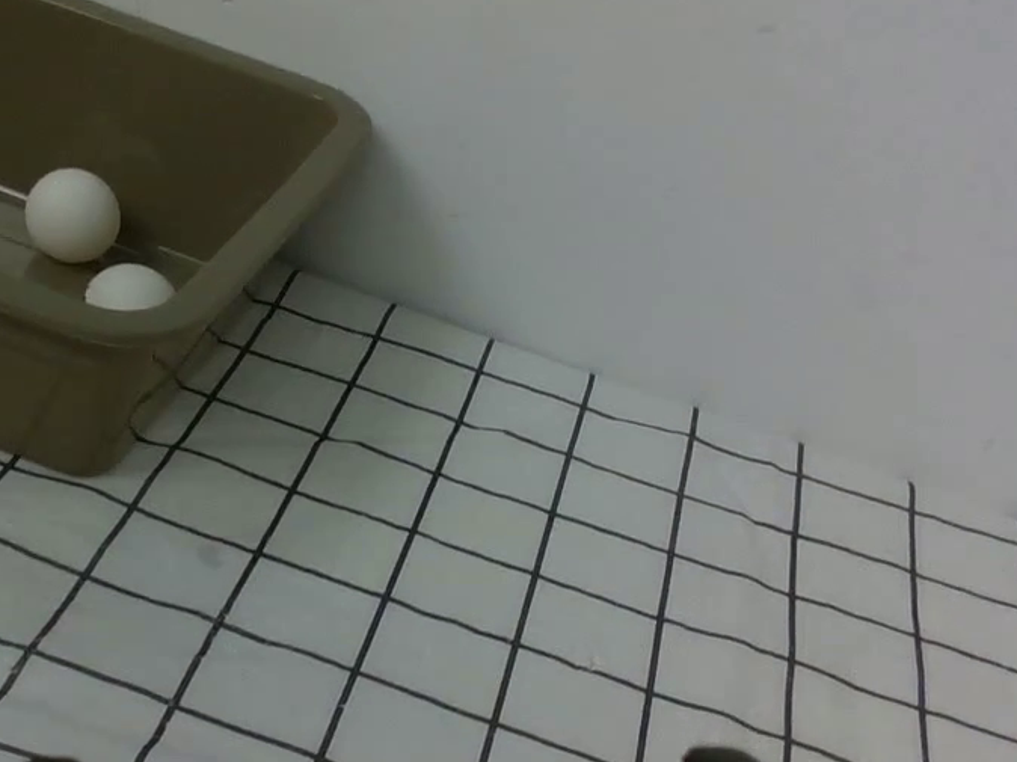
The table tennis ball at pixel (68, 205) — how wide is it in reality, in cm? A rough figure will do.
4 cm
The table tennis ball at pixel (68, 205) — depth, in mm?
581 mm
